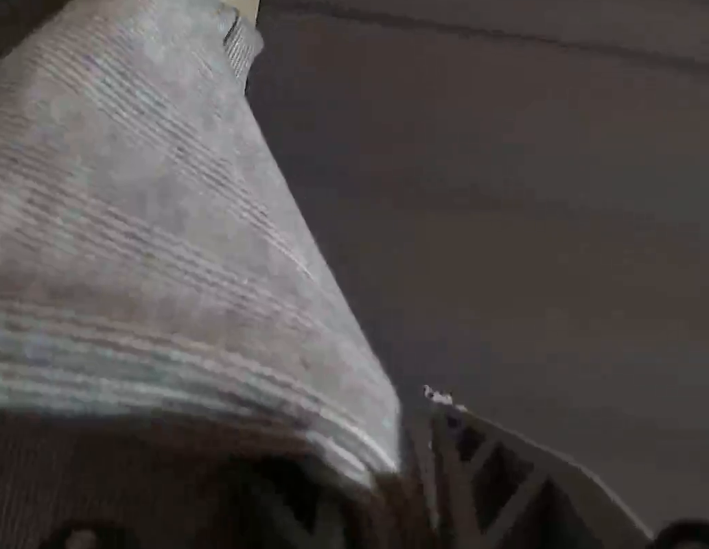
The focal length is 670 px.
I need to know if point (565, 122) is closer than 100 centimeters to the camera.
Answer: yes
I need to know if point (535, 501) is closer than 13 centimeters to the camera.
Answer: yes
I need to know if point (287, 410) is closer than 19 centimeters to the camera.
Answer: yes
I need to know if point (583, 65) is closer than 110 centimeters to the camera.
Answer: yes
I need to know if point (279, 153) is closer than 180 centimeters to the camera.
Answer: yes
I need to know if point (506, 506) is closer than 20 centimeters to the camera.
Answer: yes
